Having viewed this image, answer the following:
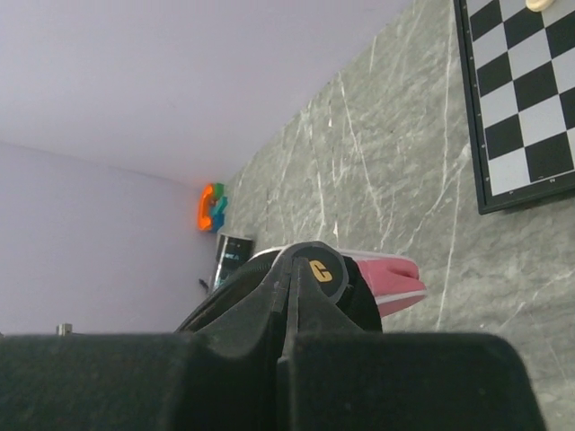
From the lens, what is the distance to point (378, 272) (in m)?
0.205

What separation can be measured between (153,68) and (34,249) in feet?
1.582

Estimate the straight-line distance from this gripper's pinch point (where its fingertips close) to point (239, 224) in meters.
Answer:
0.784

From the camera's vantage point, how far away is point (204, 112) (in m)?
0.801

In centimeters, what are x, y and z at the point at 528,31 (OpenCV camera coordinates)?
(22.8, -17.4, 35.3)

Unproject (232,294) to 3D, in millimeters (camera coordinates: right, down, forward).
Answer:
(-27, 38, 192)

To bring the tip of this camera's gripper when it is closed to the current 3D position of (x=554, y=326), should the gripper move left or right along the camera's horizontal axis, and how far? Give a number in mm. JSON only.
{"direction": "right", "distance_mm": 216}

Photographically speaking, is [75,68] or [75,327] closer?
[75,68]

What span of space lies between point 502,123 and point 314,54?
14.84 inches

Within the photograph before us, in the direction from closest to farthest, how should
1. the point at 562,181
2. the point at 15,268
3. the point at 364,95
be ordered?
the point at 562,181 → the point at 364,95 → the point at 15,268

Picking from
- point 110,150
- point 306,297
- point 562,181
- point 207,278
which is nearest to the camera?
point 306,297

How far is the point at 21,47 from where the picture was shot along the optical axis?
0.656m

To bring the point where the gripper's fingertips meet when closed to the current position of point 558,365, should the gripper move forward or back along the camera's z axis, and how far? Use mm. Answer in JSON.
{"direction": "forward", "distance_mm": 148}

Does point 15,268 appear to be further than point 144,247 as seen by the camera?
No

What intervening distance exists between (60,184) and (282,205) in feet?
1.808

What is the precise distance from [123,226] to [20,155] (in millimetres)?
270

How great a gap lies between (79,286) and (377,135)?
0.728m

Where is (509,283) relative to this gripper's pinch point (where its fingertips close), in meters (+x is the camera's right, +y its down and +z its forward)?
(0.201, 0.044, 0.195)

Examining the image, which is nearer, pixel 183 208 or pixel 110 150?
pixel 110 150

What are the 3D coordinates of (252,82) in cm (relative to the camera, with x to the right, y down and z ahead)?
(-6.4, -24.4, 71.5)

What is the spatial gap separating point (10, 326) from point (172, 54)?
0.620 m

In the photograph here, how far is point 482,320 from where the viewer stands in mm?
360

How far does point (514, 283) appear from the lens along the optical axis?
34.1 cm

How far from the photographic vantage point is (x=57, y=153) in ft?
3.131

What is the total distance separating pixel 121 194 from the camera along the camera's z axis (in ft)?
3.286

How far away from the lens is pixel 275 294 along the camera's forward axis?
0.329ft

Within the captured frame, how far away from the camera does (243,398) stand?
5.2 cm
